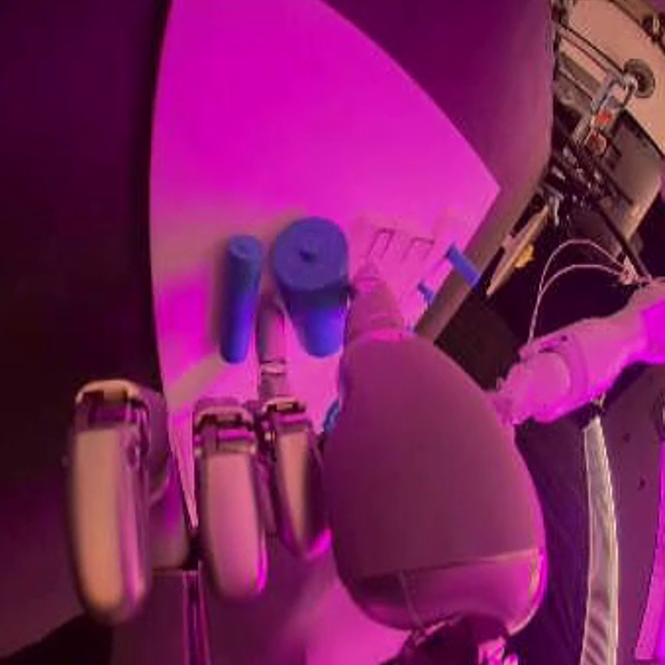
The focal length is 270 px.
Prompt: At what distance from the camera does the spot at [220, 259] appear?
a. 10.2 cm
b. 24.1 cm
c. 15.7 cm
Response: a

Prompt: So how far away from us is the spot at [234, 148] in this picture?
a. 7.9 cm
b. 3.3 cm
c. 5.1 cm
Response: a

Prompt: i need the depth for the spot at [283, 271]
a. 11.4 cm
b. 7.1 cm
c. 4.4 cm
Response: a

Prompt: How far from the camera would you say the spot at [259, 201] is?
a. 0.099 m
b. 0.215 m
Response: a

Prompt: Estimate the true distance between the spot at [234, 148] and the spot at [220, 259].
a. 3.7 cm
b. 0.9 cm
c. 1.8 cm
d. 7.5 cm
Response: a

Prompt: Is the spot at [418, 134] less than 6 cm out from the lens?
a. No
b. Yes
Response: a

